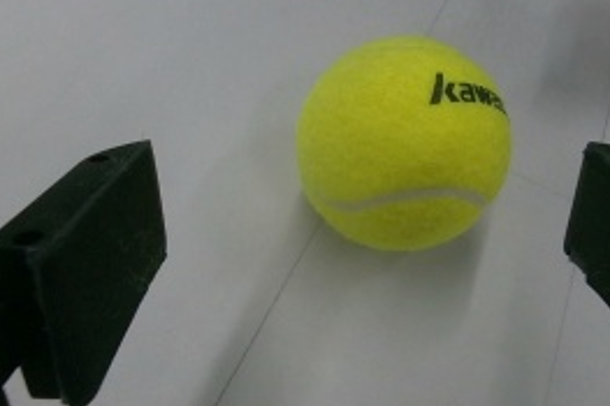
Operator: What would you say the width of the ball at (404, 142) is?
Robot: 6.1 cm
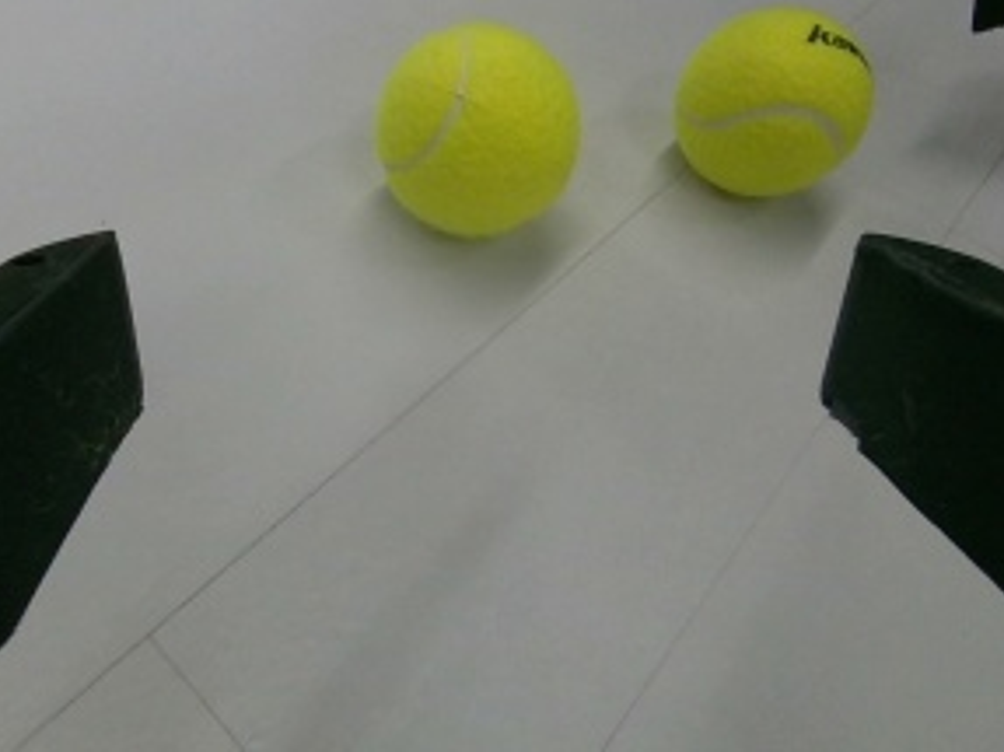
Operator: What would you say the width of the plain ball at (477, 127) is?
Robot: 6.2 cm
